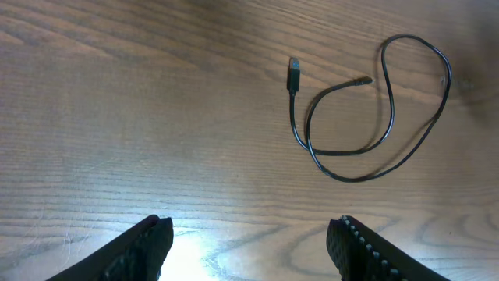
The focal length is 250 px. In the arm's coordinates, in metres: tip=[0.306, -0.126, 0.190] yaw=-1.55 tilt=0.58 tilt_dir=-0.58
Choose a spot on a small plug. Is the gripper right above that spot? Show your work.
Small plug: at (293, 69)
Where the gripper would land: (188, 173)
Gap right in the picture: about 0.127 m
Gap up in the picture: about 0.127 m
Picture right, in the arm's axes = (cos(yaw), sin(yaw)) = (cos(-1.55), sin(-1.55)) = (0.021, -1.000)
Picture up, in the arm's axes = (-sin(yaw), cos(yaw)) = (1.000, 0.021)
Move = gap right * picture right + gap up * picture up = 0.127 * (0.021, -1.000) + 0.127 * (1.000, 0.021) = (0.130, -0.124) m
Target = tip + move = (0.306, -0.126) + (0.130, -0.124) = (0.436, -0.250) m
Length of the move = sqrt(0.130^2 + (-0.124)^2) = 0.180 m
Lined up (within 0.02 m)? 0.180 >= 0.02, so no
